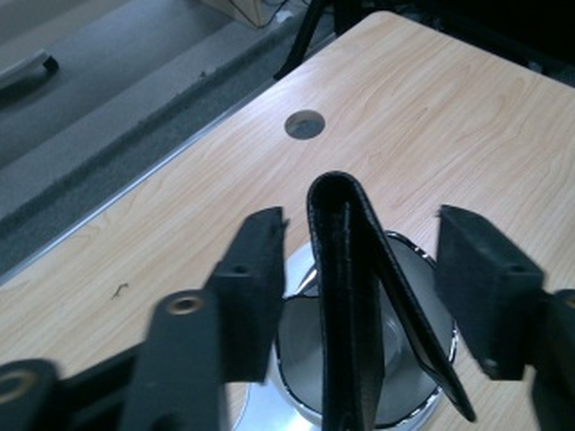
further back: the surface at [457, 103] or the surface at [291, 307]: the surface at [457, 103]
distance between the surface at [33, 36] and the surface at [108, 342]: 1.061 m
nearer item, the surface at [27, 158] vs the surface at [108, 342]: the surface at [108, 342]
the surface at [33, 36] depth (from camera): 1.082 m
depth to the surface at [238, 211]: 0.415 m
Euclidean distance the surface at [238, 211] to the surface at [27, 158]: 1.222 m
